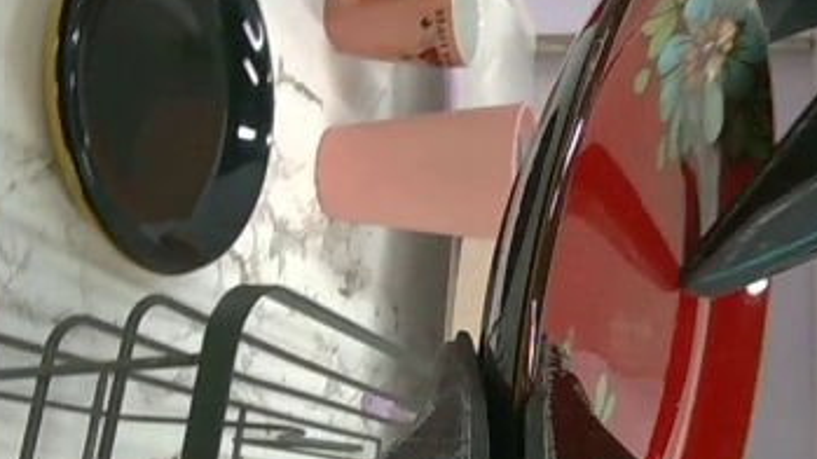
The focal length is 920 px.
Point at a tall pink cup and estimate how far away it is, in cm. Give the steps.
Pixel: (438, 172)
Endpoints: (426, 115), (426, 230)
Apparent span = 230 - 115 = 115 px
Physical span ≈ 6.9 cm
Distance = focal length * physical span / apparent span = 920 * 6.9 / 115 = 55.2 cm
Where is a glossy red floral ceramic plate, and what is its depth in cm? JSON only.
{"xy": [666, 361], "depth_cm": 21.8}
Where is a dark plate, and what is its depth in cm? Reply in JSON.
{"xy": [162, 69], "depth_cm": 38.5}
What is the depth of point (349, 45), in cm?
57.8
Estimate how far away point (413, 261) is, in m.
0.74
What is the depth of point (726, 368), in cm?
24.1
